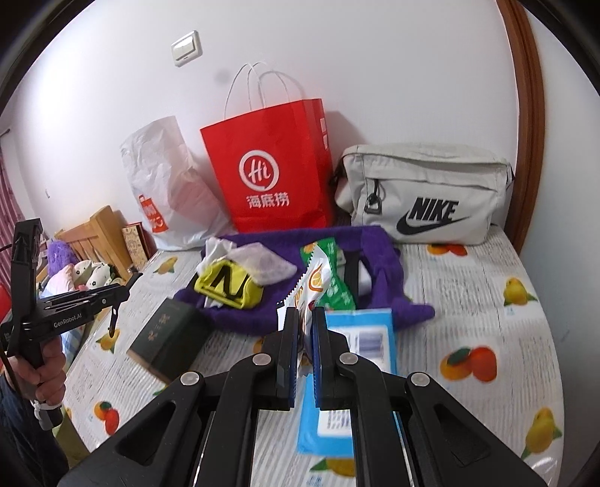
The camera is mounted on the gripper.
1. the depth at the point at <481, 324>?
24.5 cm.
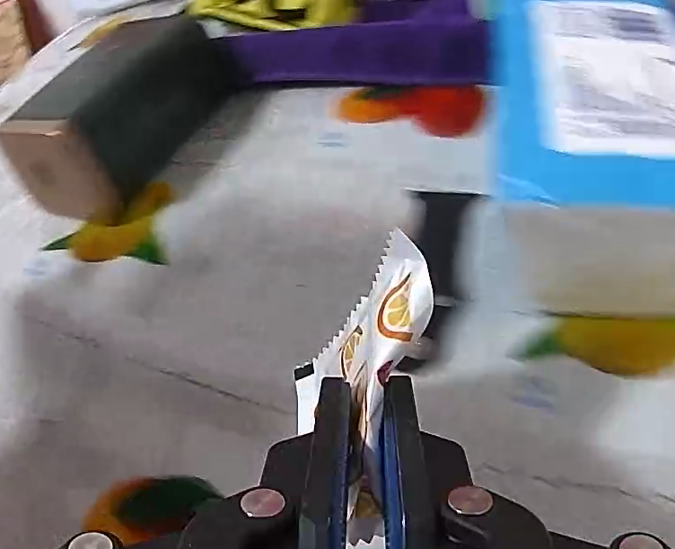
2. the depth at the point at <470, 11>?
34.6 cm.
